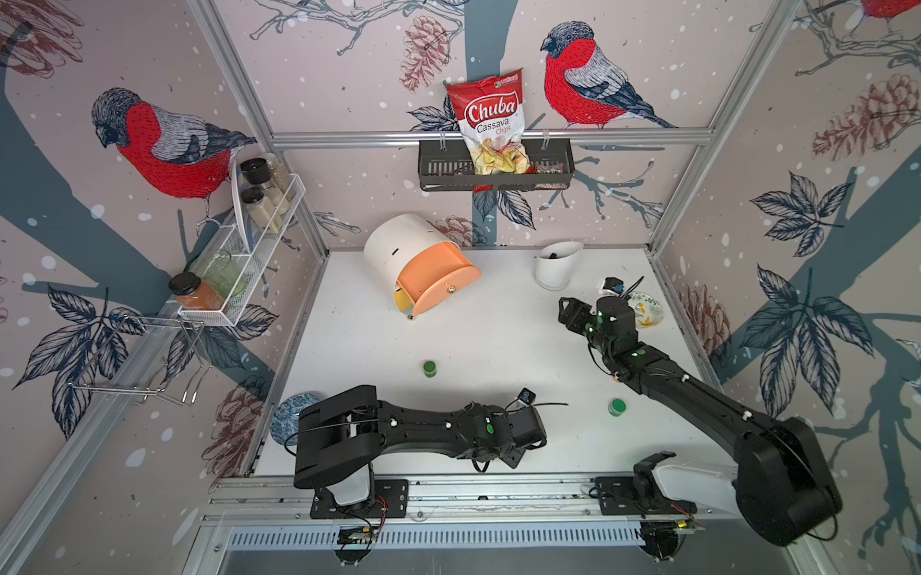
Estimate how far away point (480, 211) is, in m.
1.177
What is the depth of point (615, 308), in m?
0.647
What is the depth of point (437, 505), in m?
0.737
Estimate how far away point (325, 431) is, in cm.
45.4
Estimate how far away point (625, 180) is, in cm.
110.4
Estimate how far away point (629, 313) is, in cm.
63.6
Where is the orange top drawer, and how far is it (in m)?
(430, 275), 0.906 m
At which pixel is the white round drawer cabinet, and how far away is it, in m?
(392, 241), 0.947 m
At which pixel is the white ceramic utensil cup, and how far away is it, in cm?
(553, 264), 106.2 cm
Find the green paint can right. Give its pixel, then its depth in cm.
(617, 407), 84.3 cm
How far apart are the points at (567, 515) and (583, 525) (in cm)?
3.4
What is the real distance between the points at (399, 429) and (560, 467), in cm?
49.6
